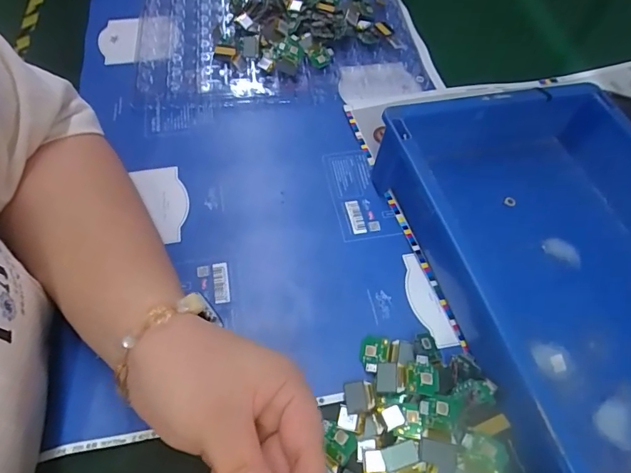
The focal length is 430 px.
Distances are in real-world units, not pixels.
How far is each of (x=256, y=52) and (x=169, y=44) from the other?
9.5 centimetres

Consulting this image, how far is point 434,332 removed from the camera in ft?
1.02

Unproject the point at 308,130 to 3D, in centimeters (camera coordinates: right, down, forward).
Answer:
(-0.7, -10.1, 40.9)

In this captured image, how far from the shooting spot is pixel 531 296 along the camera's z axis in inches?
12.60

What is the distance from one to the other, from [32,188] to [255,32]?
10.84 inches

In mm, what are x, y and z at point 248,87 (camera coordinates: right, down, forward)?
(-67, -149, 429)

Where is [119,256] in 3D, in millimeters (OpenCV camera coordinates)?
(-114, 12, 251)

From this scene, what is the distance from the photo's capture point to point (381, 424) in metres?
0.27

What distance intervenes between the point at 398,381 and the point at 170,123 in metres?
0.30

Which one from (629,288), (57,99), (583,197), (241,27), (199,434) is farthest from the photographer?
(241,27)

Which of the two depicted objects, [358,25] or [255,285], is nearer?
[255,285]

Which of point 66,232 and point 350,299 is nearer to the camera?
point 66,232

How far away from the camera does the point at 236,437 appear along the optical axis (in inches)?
7.70

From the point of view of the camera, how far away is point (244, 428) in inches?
7.85

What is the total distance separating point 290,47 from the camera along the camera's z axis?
437 millimetres

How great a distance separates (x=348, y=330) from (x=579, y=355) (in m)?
0.16

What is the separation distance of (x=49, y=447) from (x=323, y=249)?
0.724 ft

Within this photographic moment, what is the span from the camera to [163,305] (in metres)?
0.24

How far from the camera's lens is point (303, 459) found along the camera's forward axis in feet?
0.67

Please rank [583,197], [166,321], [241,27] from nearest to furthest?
[166,321]
[583,197]
[241,27]

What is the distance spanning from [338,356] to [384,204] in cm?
13.6

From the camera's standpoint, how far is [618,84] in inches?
19.91

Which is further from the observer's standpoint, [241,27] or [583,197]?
[241,27]
